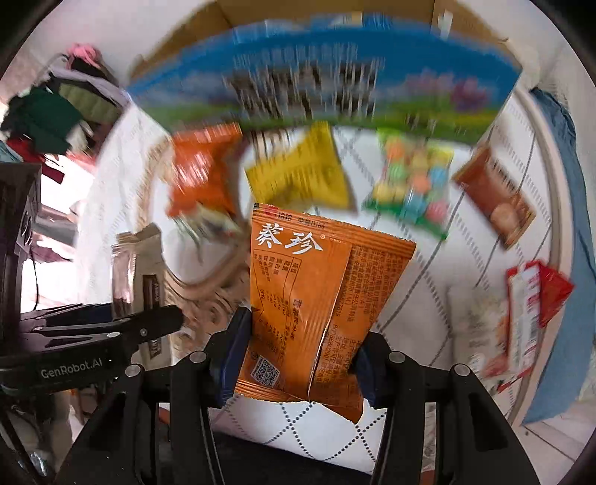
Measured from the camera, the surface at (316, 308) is 0.08 m away.
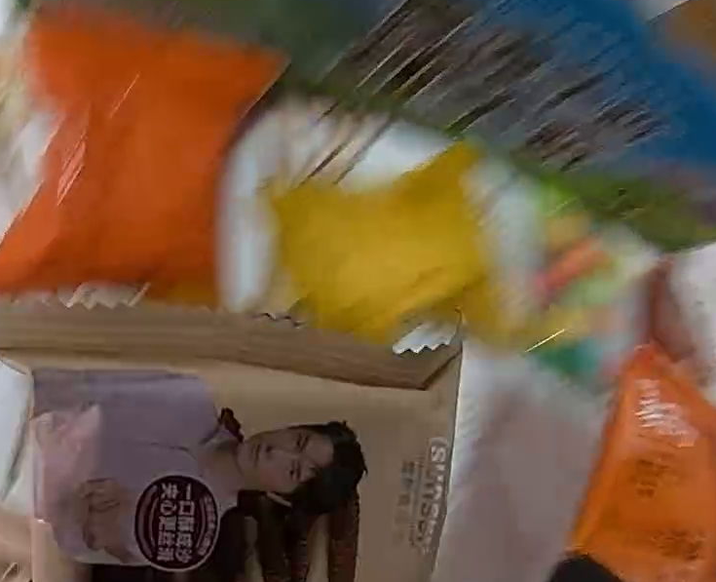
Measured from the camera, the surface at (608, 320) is 0.31 m away.
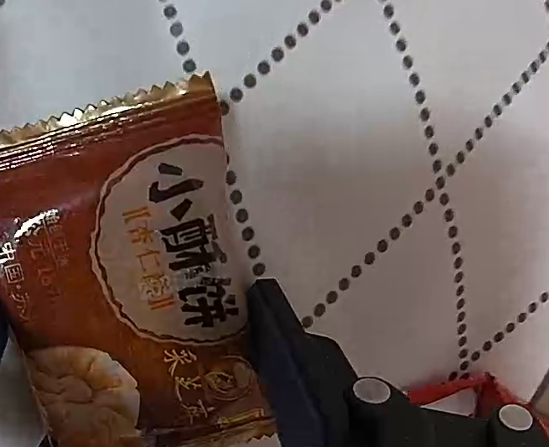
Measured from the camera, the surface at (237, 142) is 0.12 m away.
